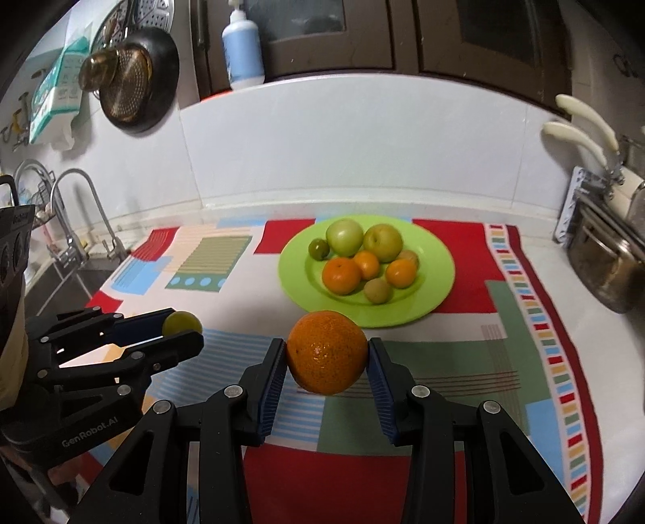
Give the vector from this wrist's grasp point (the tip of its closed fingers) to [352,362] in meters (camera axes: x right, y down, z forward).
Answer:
(0.010, -0.001, -0.030)

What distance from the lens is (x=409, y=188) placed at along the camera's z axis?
1.207 feet

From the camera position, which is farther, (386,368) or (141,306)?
(141,306)

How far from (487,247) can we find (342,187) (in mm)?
252

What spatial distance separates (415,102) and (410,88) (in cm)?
2.3

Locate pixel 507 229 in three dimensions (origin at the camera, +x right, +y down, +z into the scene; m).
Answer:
(0.303, -0.079, 0.328)

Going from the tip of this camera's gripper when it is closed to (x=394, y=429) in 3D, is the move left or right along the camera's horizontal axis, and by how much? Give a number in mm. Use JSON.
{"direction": "right", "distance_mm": 21}

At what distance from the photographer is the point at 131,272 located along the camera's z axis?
35.8 cm

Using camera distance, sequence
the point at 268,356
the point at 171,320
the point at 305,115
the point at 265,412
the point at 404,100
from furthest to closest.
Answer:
the point at 305,115 → the point at 404,100 → the point at 171,320 → the point at 268,356 → the point at 265,412

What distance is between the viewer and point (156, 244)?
0.423 metres

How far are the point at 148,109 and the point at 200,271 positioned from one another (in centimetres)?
31.6

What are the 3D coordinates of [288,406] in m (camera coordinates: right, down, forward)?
(-0.031, 0.108, 0.185)

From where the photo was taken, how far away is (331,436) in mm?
163

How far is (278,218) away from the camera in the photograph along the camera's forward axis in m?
0.415

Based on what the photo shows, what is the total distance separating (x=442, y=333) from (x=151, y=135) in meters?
0.575

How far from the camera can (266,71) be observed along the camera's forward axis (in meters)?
0.313

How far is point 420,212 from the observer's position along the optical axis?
0.373 m

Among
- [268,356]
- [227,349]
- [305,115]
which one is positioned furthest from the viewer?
[305,115]

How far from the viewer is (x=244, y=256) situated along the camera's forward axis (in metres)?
0.360

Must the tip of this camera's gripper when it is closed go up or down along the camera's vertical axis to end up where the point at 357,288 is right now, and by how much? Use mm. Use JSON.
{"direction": "up", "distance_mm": 24}

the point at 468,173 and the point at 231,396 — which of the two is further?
the point at 468,173

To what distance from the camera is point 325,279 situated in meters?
0.268

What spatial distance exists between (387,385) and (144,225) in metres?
0.614

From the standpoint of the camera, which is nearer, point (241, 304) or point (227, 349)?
point (227, 349)

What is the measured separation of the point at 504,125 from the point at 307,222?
371 millimetres

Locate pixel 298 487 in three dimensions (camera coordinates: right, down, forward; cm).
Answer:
(-2.0, 15.3, 13.2)

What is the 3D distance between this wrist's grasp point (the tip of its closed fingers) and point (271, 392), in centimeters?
5.2
